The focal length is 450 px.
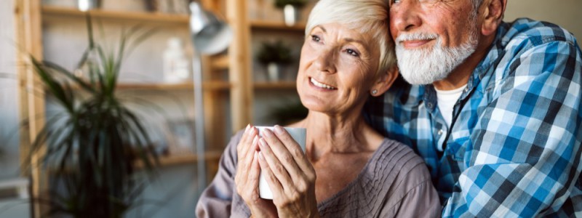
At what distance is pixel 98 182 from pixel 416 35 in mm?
1769

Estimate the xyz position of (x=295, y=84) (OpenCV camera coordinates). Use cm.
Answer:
(3, -20, 379)

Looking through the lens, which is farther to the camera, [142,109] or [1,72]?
[142,109]

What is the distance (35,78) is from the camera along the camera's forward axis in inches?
103

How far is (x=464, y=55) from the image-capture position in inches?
46.4

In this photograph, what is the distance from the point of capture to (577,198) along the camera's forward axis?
1092mm

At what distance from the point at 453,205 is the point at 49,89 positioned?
2.15 meters

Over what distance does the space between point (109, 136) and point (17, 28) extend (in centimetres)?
107

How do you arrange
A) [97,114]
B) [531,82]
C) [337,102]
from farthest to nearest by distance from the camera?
[97,114] > [337,102] > [531,82]

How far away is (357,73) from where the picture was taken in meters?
1.23

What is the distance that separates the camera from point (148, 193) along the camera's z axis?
3.38 m

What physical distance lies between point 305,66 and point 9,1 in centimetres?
242

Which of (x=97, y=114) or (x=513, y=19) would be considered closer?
(x=513, y=19)

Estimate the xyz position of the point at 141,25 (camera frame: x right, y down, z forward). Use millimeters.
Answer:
(-1061, -597, 3225)

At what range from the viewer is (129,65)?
3.25 m

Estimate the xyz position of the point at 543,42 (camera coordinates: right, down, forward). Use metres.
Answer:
(0.59, -0.16, 1.07)

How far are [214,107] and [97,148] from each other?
1406mm

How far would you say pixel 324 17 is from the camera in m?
1.24

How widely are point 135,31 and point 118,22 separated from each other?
13 centimetres

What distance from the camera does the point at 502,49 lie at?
1.19 m

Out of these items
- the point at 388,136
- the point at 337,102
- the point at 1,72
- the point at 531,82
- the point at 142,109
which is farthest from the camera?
the point at 142,109

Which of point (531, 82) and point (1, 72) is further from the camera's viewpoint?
point (1, 72)

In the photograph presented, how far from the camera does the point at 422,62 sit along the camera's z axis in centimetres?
119
